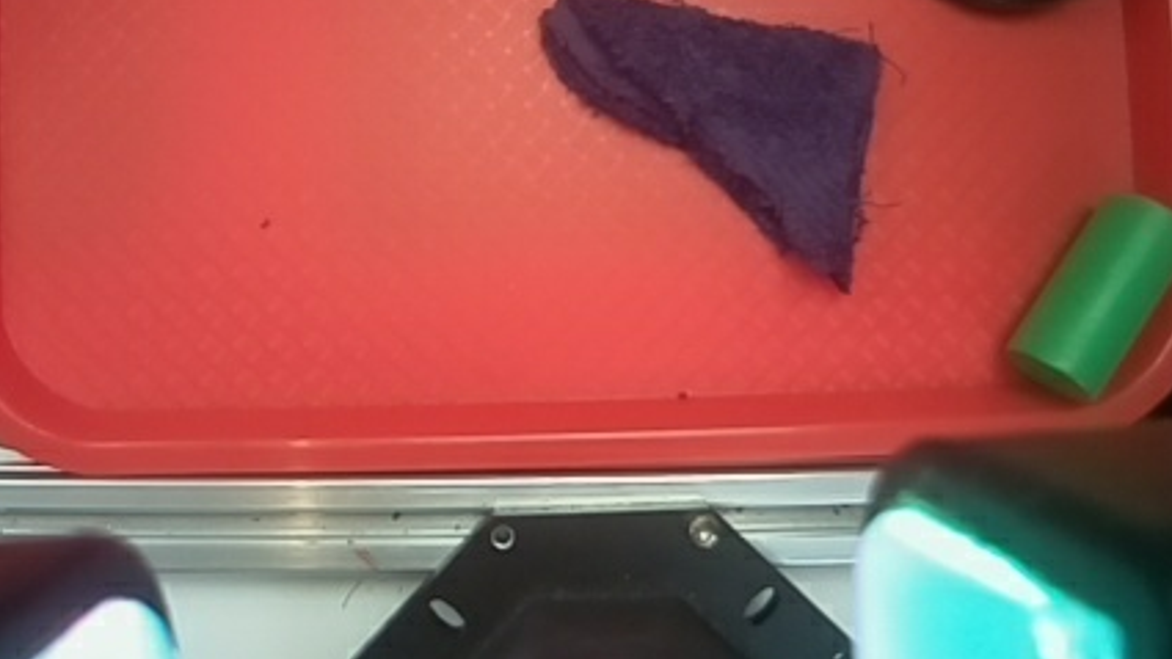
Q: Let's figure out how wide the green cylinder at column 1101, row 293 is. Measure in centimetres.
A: The green cylinder at column 1101, row 293: about 3.3 centimetres.
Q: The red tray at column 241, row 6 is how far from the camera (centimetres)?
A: 29.3 centimetres.
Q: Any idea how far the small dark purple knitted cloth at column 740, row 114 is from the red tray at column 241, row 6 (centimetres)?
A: I get 16.3 centimetres.
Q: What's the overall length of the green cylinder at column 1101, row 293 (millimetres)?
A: My estimate is 67 millimetres.
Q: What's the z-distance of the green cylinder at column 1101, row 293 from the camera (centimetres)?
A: 27.4 centimetres or so.
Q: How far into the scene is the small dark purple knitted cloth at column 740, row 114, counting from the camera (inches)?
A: That's 11.0 inches.
